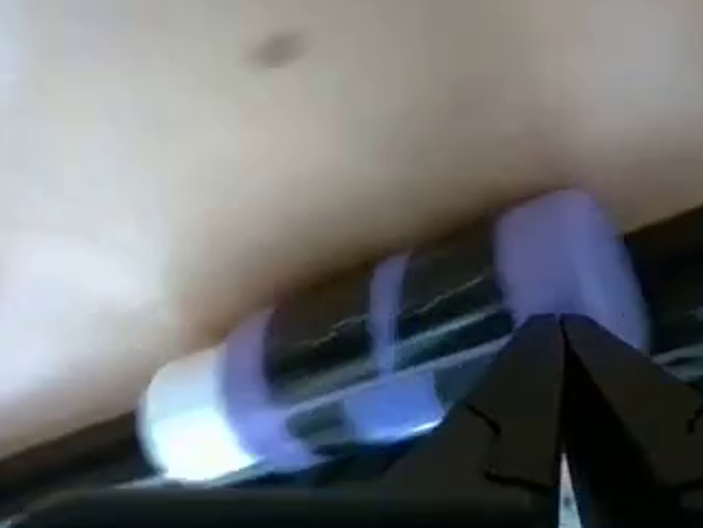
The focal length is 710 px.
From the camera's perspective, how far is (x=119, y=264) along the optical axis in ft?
0.479

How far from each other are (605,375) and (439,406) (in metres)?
0.053

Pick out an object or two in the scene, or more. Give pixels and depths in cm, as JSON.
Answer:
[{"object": "purple-capped bottle", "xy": [386, 342], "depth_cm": 13.0}]

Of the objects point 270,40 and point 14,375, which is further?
point 14,375

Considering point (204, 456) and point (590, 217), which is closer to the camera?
point (590, 217)

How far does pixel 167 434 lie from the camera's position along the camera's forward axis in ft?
0.526

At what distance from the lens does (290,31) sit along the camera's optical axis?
0.317 feet

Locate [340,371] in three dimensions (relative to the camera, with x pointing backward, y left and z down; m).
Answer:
(-0.136, 0.001, 0.020)

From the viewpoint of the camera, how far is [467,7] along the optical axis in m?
0.092

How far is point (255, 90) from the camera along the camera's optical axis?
0.106m

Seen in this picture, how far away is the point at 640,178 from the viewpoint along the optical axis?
0.125 m

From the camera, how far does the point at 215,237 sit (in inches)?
5.47

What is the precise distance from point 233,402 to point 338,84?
73mm

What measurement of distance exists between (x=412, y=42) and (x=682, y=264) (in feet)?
0.239

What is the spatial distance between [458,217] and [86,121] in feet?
0.211

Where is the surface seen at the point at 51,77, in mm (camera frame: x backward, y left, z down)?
(-104, 40, -26)

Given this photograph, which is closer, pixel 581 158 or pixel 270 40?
pixel 270 40

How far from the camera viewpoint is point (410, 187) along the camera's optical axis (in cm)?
12.6
